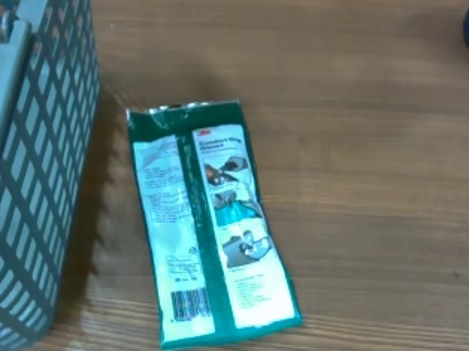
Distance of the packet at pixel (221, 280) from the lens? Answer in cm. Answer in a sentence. The depth of the packet at pixel (221, 280) is 48.4 cm.
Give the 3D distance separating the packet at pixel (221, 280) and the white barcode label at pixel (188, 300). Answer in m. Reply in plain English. Straight-line distance, the packet at pixel (221, 280) to the white barcode label at pixel (188, 300): 0.039 m.
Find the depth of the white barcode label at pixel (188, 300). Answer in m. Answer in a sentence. The white barcode label at pixel (188, 300) is at a depth of 0.472 m.
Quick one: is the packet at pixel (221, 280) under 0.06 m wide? No
